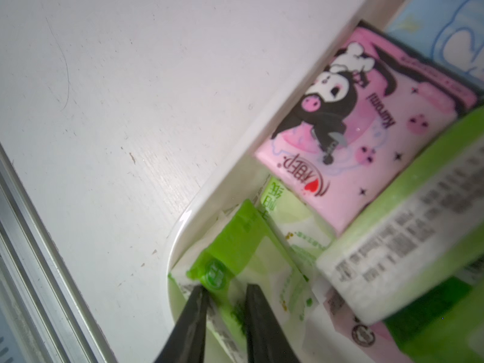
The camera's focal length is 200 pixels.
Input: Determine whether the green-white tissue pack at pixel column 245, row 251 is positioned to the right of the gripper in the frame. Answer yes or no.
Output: yes
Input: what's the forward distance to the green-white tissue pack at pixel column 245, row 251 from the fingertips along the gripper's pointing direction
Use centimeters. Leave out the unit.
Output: 1.1
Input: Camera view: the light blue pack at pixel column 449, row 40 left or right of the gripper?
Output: right
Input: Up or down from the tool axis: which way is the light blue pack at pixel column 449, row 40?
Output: up
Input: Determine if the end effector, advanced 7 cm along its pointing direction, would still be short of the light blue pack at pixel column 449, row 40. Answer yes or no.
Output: no
